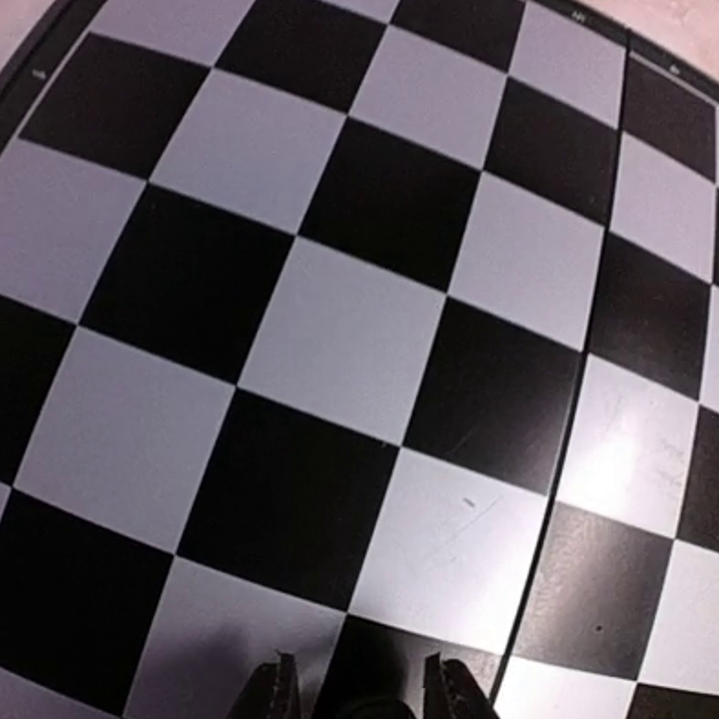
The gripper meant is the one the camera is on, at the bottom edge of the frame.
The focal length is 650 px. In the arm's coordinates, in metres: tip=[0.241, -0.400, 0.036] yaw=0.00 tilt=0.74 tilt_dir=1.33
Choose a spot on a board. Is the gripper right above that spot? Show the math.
Board: at (353, 312)
Going straight down, the gripper lands at: (347, 672)
Error right in the picture ≈ 0.002 m
Error up in the picture ≈ 0.066 m
Picture right, in the arm's axes = (cos(yaw), sin(yaw)) = (cos(0.00), sin(0.00)) = (1.000, 0.000)
Picture up, in the arm's axes = (-sin(yaw), cos(yaw)) = (0.000, 1.000)
Move = error right × picture right + error up × picture up = 0.002 × (1.000, 0.000) + 0.066 × (0.000, 1.000) = (0.002, 0.066) m
Target = tip + move = (0.241, -0.400) + (0.002, 0.066) = (0.243, -0.334) m
Length of the move = √(0.002² + 0.066²) = 0.066 m
Lined up (within 0.02 m)? 0.066 ≥ 0.02, so no
